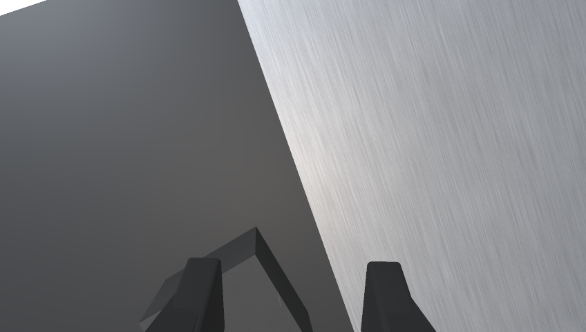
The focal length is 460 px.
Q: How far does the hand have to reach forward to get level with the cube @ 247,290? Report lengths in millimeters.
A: Something like 41 mm.
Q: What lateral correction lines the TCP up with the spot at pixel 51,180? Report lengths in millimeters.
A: It comes to 99 mm to the left.
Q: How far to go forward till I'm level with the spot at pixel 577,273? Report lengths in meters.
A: The spot at pixel 577,273 is 0.091 m ahead.
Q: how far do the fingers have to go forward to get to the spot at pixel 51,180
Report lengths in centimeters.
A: Still 8.6 cm.
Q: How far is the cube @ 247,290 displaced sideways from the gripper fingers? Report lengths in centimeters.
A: About 1.6 cm to the left.
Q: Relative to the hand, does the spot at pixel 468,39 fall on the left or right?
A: Right for the spot at pixel 468,39.
